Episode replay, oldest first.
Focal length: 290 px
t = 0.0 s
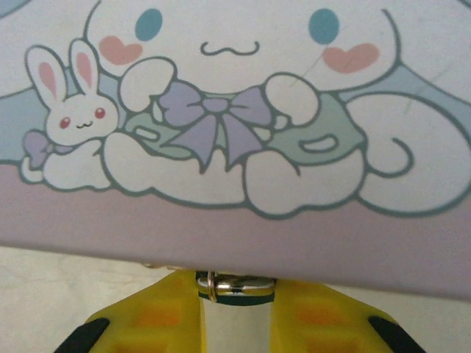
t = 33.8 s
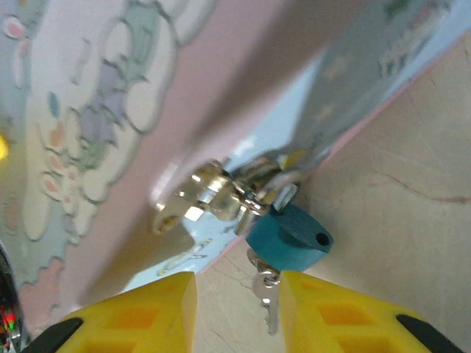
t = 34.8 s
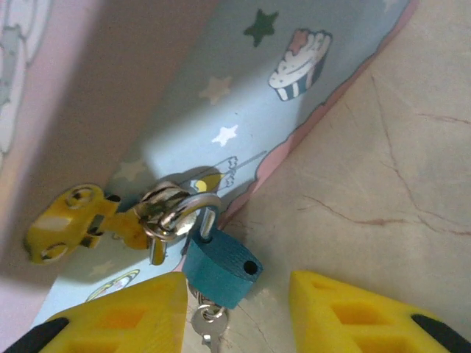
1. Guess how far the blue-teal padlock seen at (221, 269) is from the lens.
Close to 0.089 m.
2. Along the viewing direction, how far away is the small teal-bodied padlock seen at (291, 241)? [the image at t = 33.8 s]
Around 0.093 m.
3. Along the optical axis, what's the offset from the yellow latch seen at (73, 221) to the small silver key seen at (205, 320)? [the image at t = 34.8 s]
Around 0.059 m, I think.
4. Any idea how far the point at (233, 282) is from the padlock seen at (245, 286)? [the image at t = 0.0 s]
My estimate is 0.004 m.
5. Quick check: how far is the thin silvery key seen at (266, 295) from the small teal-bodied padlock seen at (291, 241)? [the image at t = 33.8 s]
0.043 m or so.
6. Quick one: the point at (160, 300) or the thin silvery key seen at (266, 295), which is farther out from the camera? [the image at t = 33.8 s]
Farther: the thin silvery key seen at (266, 295)
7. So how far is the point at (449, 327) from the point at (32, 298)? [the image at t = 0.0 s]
I get 0.178 m.
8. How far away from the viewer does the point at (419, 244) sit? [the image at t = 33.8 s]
It's roughly 0.088 m from the lens.
